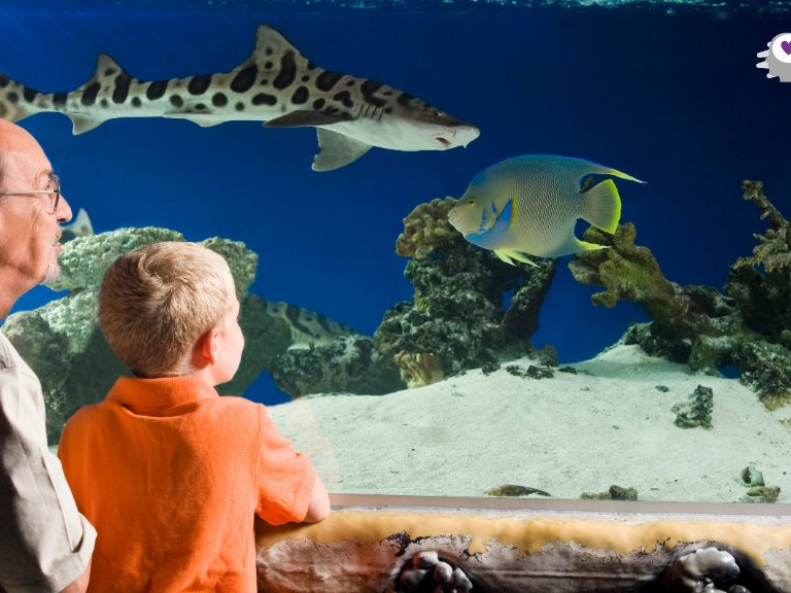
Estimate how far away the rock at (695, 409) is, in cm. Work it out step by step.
Opposite edges: (698, 384), (698, 427)
True size ~ 17.8 cm
Apparent size = 427 - 384 = 43 px
Focal length ~ 660 px
Depth = focal length * true size / apparent size = 660 * 17.8 / 43 = 273.2 cm
